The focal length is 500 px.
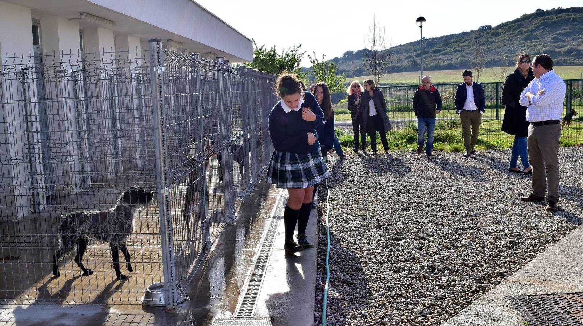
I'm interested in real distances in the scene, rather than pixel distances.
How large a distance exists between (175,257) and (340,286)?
153 centimetres

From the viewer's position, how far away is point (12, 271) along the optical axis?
14.5 ft

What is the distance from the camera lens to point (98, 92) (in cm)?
519

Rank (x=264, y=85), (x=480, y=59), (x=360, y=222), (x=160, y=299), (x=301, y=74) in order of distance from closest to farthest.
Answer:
(x=160, y=299) < (x=360, y=222) < (x=264, y=85) < (x=301, y=74) < (x=480, y=59)

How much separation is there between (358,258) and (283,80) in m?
2.05

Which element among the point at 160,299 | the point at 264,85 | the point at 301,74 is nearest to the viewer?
the point at 160,299

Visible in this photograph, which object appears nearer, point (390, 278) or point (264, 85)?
point (390, 278)

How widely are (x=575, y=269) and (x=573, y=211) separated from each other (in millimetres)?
2581

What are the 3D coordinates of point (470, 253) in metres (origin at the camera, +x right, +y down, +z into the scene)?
(1.94, 0.97, 5.43)

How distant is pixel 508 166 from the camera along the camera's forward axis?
10.7 m

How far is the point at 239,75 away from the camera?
25.3ft

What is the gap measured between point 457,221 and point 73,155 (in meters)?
4.82

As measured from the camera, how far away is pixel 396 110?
1869 centimetres

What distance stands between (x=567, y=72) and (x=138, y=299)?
238 ft

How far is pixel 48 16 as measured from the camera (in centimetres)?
924

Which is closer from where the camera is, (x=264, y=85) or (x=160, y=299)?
(x=160, y=299)

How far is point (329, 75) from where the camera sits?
30.4m

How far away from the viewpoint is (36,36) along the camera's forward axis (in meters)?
9.41

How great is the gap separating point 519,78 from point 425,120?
306cm

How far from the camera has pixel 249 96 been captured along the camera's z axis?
860 centimetres

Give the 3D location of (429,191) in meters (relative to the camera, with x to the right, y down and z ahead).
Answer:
(2.38, 0.50, 8.67)

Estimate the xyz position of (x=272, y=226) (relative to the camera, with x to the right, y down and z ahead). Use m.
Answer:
(-0.25, 0.83, 6.55)

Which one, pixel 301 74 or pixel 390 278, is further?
pixel 301 74
